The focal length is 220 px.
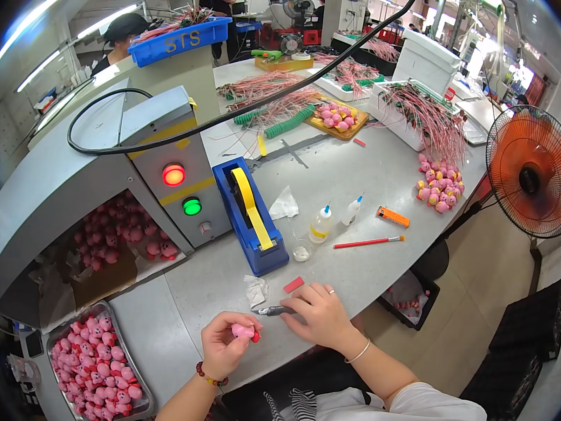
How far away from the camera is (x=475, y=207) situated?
2.423ft

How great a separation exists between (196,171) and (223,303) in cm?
23.3

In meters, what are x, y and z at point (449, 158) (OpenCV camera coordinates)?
(0.553, -0.181, 0.532)

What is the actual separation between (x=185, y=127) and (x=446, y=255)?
157.2 centimetres

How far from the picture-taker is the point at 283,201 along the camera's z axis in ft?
1.515

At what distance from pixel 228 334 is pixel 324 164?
0.436 m

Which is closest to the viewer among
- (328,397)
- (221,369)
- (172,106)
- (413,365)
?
(172,106)

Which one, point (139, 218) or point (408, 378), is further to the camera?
point (139, 218)

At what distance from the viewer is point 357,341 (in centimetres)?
29.2

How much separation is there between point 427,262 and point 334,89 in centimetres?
114.2

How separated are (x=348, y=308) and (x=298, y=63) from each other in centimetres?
101.3

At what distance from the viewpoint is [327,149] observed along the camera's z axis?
0.562m

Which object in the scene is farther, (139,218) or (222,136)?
(222,136)

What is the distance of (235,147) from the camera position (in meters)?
0.567

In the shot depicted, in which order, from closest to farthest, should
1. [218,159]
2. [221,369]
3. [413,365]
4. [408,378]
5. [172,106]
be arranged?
[172,106] → [221,369] → [408,378] → [218,159] → [413,365]

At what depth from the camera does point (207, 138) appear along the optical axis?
1.900ft

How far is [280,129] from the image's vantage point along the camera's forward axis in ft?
1.924

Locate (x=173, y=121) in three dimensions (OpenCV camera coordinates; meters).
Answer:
(-0.110, -0.093, 0.189)

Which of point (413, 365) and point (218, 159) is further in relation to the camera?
point (413, 365)

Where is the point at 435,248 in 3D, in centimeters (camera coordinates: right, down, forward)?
(102.2, 24.1, 114.1)

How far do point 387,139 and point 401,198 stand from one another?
0.792 ft

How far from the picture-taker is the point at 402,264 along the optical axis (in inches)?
15.38

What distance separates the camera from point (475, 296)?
3.296 ft
